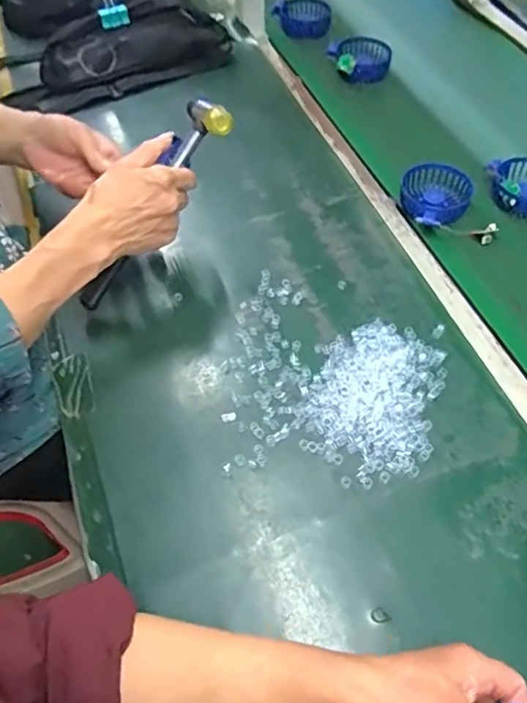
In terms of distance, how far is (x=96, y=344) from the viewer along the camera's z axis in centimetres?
60.6

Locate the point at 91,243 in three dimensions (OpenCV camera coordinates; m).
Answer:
(-0.159, -0.098, 0.534)

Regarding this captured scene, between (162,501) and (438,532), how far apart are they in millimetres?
243

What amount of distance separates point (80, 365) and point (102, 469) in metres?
0.124

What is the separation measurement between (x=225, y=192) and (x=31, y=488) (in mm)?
455

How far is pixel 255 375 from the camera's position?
56.1 centimetres

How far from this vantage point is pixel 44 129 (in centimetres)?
64.0

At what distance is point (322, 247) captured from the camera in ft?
2.207

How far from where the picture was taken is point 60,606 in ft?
1.226

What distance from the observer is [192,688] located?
348mm

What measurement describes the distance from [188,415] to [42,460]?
0.837 feet

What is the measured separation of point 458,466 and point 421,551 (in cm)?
9.0

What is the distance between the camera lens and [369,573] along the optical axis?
1.432 feet

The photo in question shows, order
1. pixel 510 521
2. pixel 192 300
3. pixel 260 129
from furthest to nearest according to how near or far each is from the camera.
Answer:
pixel 260 129
pixel 192 300
pixel 510 521

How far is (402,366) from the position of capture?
1.803 ft

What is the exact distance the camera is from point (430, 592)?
0.427 meters

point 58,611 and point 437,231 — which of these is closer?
point 58,611

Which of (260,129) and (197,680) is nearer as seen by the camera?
(197,680)

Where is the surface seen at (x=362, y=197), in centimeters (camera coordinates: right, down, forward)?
(13.0, -19.9, 72.7)

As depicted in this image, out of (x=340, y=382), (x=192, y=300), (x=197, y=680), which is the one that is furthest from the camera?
(x=192, y=300)

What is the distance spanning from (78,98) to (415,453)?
2.432 ft

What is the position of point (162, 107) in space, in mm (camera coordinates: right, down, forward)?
(-155, -376, 900)

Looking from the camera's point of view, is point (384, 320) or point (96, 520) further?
point (384, 320)
